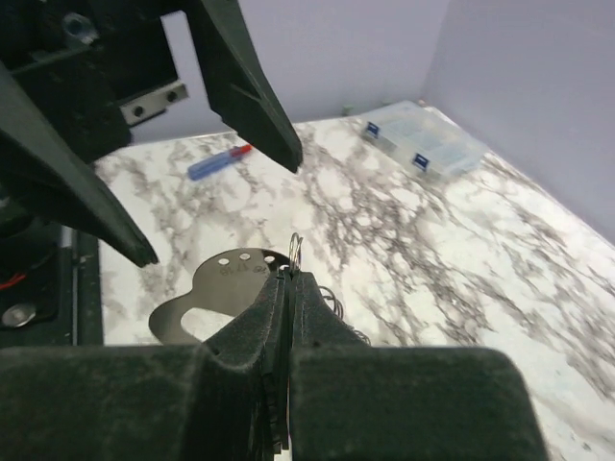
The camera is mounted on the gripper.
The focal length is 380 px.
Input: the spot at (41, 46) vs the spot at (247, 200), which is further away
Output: the spot at (247, 200)
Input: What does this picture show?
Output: Dark gripper fingers are seen over a white marble-patterned surface, with a flat grey-brown object with a curved end, a clear plastic box and a blue and red item on the surface.
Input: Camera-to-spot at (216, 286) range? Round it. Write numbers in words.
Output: forty-five centimetres
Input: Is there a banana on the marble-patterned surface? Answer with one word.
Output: No
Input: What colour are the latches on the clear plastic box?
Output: The latches are blue.
